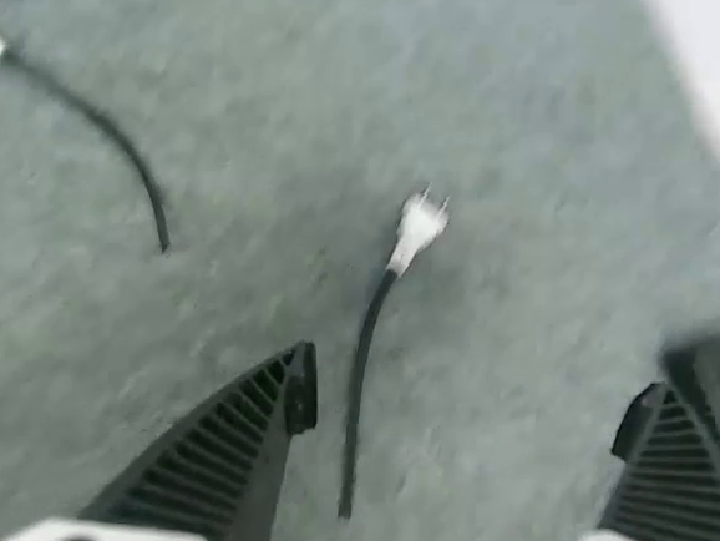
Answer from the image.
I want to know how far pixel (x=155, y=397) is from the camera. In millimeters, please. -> 238
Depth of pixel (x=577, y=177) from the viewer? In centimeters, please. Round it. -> 36
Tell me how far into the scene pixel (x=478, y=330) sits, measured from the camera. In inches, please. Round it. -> 12
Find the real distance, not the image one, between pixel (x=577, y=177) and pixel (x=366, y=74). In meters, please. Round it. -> 0.15
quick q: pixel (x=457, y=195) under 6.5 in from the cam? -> No
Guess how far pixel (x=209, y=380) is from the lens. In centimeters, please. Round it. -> 25
